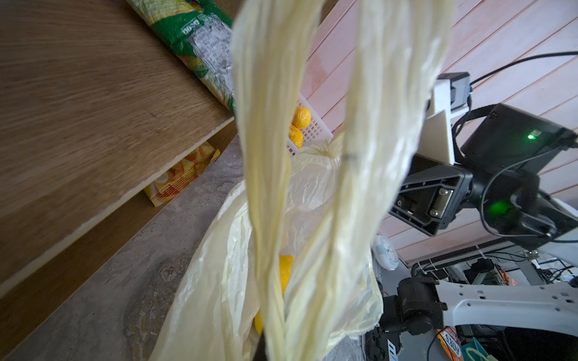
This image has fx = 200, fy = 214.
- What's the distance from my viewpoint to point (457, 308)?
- Its depth is about 375 millimeters.
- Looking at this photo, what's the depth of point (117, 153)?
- I'd estimate 109 millimeters.
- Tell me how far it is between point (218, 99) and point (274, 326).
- Roughly 167 millimeters.
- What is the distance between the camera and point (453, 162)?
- Roughly 216 millimeters from the viewpoint.
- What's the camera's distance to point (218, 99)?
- Looks like 177 millimeters.
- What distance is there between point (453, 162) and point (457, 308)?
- I'd say 320 millimeters.
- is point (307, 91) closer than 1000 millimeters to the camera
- yes
